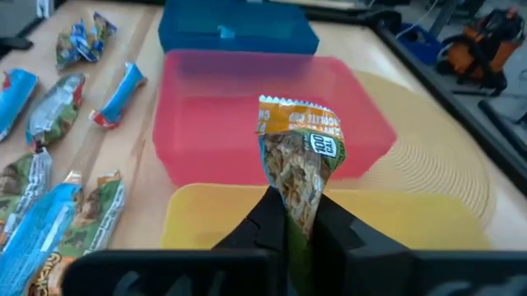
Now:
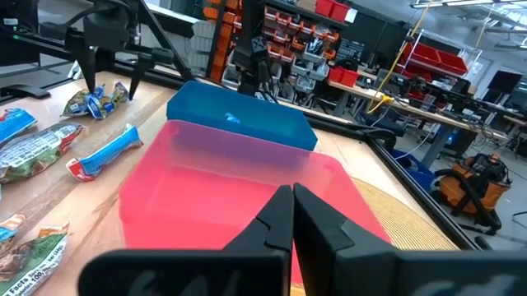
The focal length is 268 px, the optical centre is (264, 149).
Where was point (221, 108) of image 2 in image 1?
[212, 21]
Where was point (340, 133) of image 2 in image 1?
[340, 21]
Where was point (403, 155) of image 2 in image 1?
[410, 28]
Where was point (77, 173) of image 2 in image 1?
[102, 123]
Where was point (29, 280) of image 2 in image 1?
[110, 217]
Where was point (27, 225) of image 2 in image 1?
[84, 176]
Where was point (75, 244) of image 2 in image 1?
[128, 184]
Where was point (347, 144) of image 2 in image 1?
[348, 34]
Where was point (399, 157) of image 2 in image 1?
[405, 31]
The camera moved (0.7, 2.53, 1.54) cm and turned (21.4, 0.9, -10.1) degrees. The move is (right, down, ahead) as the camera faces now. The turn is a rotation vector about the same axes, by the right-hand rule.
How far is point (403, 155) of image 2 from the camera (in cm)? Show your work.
In image 1: (410, 28)
Lens distortion: small
With the camera's turn undone = (410, 28) rotated by (-21.4, -0.9, 10.1) degrees = (403, 160)
Disparity in y = 160 - 155 = 5 px, too small to triangulate
Depth by eye ≈ 260.0 cm
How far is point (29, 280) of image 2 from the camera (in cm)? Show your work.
In image 1: (110, 217)
Lens distortion: small
With the camera's turn undone = (110, 217) rotated by (-21.4, -0.9, 10.1) degrees = (57, 305)
Disparity in x = 57 - 29 = 28 px
Pixels from centre = 57 - 264 = -207 px
Depth = (focal length · move right - pixels from centre · move ahead) / disparity = (268 · 0.7 - (-207) · 1.54) / 28 = (187.6 - (-318.78)) / 28 = 506.38 / 28 = 18.1 cm
